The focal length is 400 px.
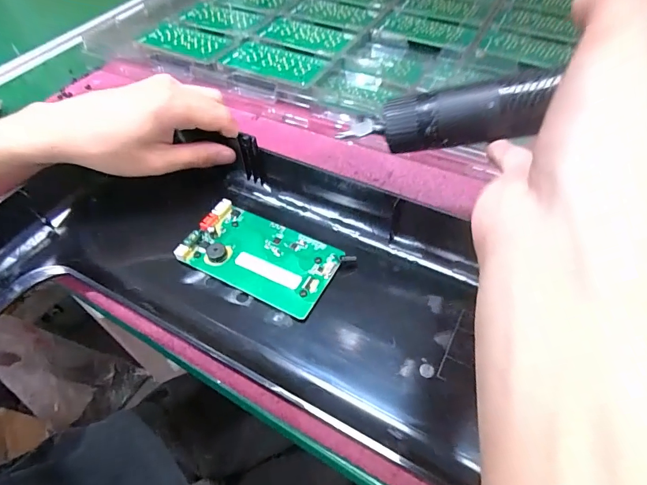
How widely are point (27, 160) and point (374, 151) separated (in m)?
0.264

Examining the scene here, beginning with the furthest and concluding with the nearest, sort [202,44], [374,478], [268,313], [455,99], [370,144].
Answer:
[202,44]
[370,144]
[268,313]
[455,99]
[374,478]

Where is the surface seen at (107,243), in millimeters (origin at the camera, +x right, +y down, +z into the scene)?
(-191, 1, 352)

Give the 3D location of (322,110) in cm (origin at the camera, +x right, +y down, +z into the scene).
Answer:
(-0.1, -12.6, 38.7)

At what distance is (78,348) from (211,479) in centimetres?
74.8

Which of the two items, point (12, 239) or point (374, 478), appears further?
point (12, 239)

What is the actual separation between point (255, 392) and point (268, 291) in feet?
0.211

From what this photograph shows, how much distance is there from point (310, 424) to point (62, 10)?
4.094ft

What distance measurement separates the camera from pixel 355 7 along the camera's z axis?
0.507 metres

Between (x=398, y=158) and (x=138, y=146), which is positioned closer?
(x=138, y=146)

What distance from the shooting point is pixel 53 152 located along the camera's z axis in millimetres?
273

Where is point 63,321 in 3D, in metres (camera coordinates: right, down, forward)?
(-0.675, 0.205, 1.026)

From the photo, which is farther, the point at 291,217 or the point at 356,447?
the point at 291,217

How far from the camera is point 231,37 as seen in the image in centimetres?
46.5

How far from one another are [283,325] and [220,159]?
0.145 meters

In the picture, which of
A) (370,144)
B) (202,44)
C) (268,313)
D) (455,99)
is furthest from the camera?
(202,44)

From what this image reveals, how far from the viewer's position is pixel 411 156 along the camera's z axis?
1.140ft

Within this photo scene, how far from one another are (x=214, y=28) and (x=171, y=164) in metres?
0.266

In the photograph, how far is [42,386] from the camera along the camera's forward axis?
77.7cm

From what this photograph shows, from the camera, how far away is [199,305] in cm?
26.7

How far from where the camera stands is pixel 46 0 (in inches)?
39.76

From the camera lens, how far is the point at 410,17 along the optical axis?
1.579 feet

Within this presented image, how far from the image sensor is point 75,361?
2.968 ft
